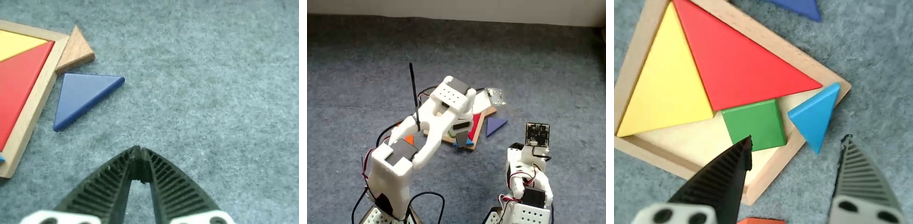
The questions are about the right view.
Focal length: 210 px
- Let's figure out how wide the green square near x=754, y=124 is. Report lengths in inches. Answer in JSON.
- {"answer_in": 1.4}
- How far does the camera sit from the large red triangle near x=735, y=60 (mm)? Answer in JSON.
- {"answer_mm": 119}
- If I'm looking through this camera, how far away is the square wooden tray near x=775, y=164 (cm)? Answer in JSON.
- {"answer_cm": 15.1}
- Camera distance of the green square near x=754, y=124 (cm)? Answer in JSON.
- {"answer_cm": 13.6}
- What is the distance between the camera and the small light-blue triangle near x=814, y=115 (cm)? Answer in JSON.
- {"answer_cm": 12.3}
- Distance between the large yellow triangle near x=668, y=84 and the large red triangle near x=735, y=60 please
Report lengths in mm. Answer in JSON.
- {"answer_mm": 43}
